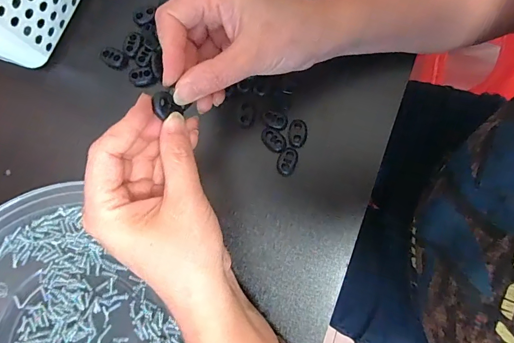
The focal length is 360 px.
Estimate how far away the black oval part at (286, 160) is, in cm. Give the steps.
Edges: (287, 148), (287, 176)
Physical size ≈ 2.3 cm
Size in pixels = 176 − 148 = 28 px
Distance from the camera = focal length × physical size ÷ size in pixels = 360 × 2.3 ÷ 28 = 29.6 cm
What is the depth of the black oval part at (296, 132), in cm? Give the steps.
Edges: (297, 119), (297, 149)
Physical size ≈ 2.5 cm
Size in pixels = 149 − 119 = 30 px
Distance from the camera = focal length × physical size ÷ size in pixels = 360 × 2.5 ÷ 30 = 30.0 cm
